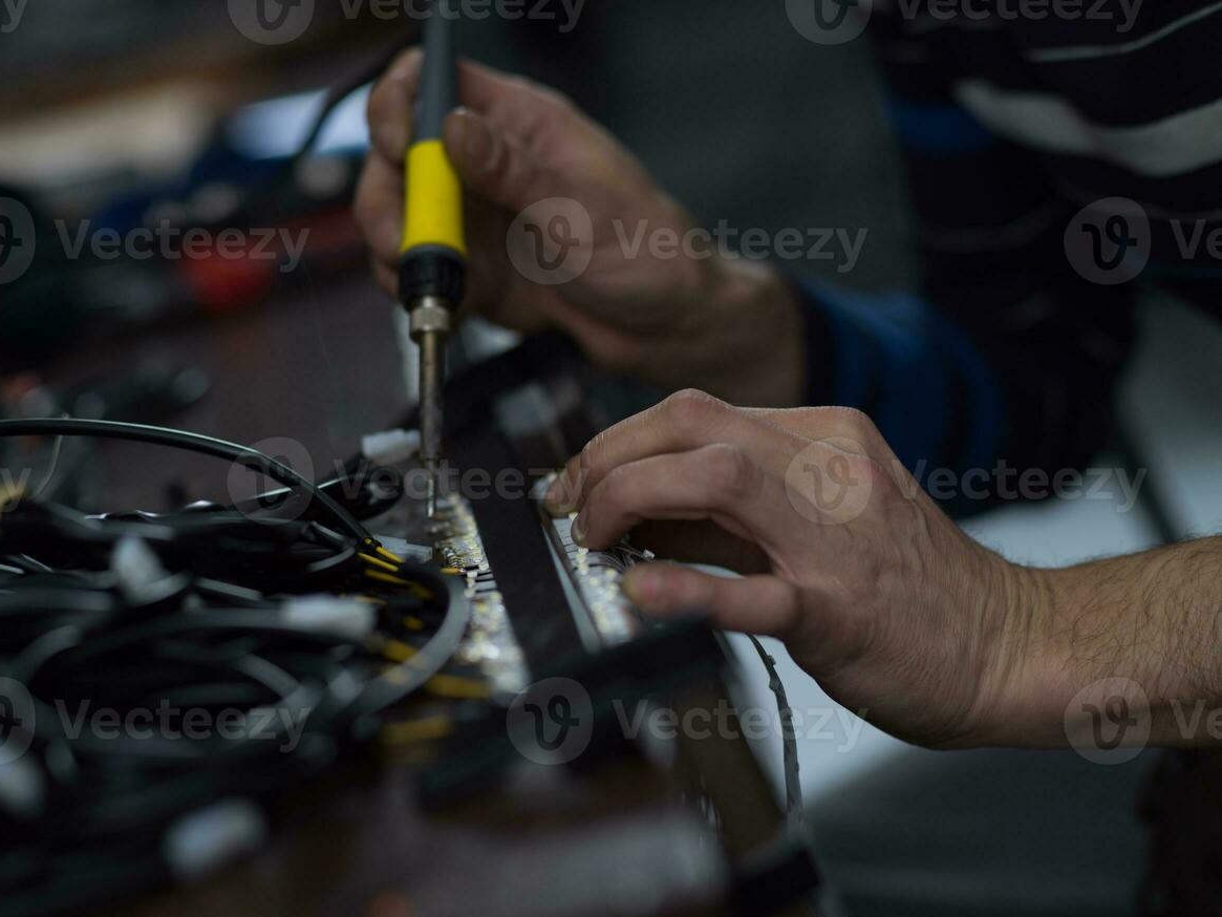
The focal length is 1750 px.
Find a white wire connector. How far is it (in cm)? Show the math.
Pixel: (213, 838)
Endpoints: (165, 861), (264, 814)
Apparent size = √((264 - 165)² + (861 - 814)²) = 110 px
Actual size ≈ 4.0 cm
Depth = focal length × actual size / apparent size = 1750 × 4.0 / 110 = 63.6 cm
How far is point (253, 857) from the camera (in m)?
0.651
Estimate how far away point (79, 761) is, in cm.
66.2
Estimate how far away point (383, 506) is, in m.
0.881
